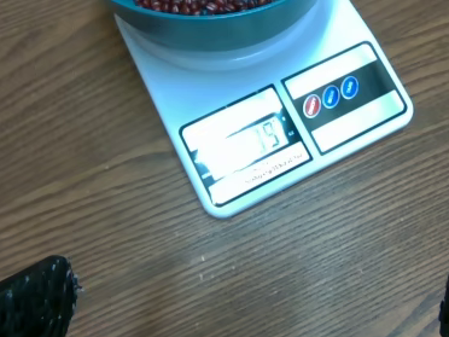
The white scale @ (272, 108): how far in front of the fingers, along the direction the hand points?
Something like 16cm.

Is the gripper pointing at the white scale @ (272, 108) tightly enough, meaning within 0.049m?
Yes

